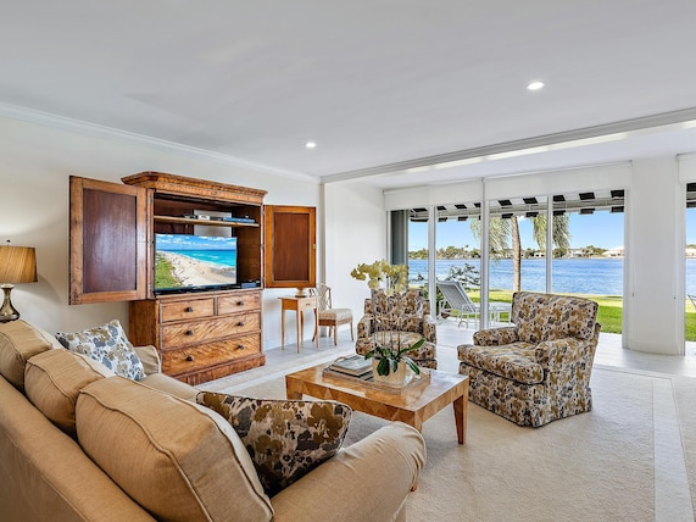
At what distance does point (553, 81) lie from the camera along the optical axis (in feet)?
9.20

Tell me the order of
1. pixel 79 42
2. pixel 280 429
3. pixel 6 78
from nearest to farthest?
pixel 280 429 → pixel 79 42 → pixel 6 78

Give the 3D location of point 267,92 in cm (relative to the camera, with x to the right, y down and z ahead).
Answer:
(-60, -126, 299)

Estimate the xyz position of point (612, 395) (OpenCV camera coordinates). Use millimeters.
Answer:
(2347, 1196, 3549)

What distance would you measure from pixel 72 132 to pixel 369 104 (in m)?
2.66

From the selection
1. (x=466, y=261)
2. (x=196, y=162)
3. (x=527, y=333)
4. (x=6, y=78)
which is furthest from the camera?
(x=466, y=261)

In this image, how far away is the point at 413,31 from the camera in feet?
7.15

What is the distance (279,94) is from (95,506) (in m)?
2.83

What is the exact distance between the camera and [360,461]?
1.20 m

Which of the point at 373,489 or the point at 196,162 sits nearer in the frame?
the point at 373,489

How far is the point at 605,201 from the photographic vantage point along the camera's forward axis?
5635 mm

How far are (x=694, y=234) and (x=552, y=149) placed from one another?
8.52 ft

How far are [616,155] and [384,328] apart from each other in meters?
3.68

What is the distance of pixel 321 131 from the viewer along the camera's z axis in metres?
3.92

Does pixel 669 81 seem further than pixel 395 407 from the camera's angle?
Yes

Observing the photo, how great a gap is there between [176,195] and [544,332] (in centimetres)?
363

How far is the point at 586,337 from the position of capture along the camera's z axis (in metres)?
3.19

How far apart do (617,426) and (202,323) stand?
3620 mm

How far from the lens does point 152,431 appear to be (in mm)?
868

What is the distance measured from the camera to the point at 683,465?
239 cm

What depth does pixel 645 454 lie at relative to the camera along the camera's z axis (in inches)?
98.8

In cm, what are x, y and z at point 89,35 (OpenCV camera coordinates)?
(-142, -124, 220)

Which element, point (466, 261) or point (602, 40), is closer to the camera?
point (602, 40)
